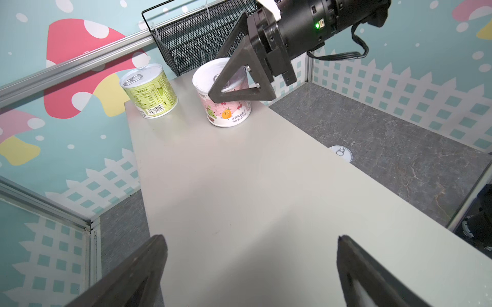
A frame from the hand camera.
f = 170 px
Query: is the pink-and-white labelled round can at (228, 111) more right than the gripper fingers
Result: nope
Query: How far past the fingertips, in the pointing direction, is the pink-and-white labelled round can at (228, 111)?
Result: About 17.9 centimetres.
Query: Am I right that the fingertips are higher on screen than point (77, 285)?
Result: Yep.
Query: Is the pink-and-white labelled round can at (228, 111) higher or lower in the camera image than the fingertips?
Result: Higher.
